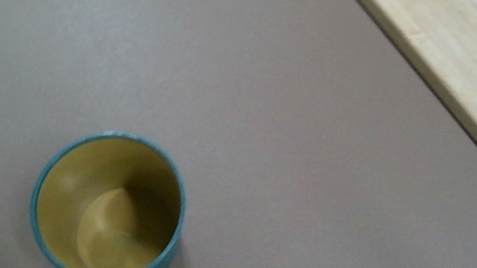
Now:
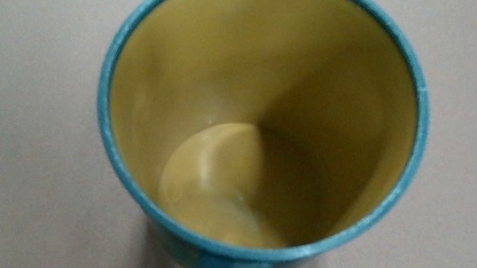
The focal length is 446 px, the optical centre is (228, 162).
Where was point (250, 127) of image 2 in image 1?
[120, 190]
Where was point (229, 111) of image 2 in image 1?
[105, 186]
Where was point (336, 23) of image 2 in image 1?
[136, 149]
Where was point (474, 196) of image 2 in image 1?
[260, 185]
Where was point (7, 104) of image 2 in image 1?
out of view
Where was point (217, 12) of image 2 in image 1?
[75, 161]
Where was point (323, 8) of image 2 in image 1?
[127, 145]
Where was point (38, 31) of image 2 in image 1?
out of view
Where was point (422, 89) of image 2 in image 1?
[179, 178]
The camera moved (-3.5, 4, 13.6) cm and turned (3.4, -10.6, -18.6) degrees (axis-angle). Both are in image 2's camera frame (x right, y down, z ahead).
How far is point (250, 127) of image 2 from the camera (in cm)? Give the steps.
Same point in image 1: (120, 190)
Lens distortion: small
Without the rotation = (120, 190) rotated by (-3.4, 10.6, 18.6) degrees = (196, 193)
Parallax in y = 193 - 127 = 66 px
Pixels from centre = 193 - 162 = 31 px
Depth = (focal length * move down - pixels from centre * move ahead) / parallax = (446 * 4 - 31 * 13.6) / 66 = (1784 - 421.6) / 66 = 1362.4 / 66 = 20.6 cm
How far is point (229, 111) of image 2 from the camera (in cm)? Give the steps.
Same point in image 1: (105, 186)
Lens distortion: small
Without the rotation = (105, 186) rotated by (-3.4, 10.6, 18.6) degrees = (183, 185)
Parallax in y = 185 - 111 = 74 px
Pixels from centre = 185 - 162 = 23 px
Depth = (focal length * move down - pixels from centre * move ahead) / parallax = (446 * 4 - 23 * 13.6) / 74 = (1784 - 312.8) / 74 = 1471.2 / 74 = 19.9 cm
